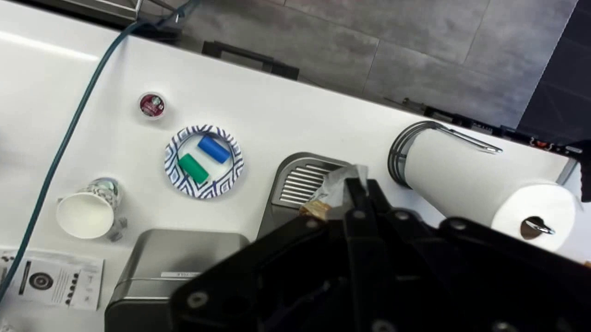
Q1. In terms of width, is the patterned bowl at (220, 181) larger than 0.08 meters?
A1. Yes

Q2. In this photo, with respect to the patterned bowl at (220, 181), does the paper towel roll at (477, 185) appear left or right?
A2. right

